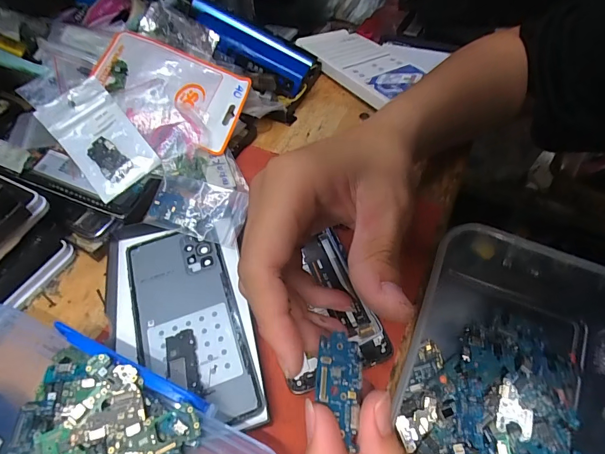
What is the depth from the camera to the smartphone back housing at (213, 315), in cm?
27.7
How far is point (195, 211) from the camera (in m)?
0.313
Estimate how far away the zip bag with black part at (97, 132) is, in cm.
31.6
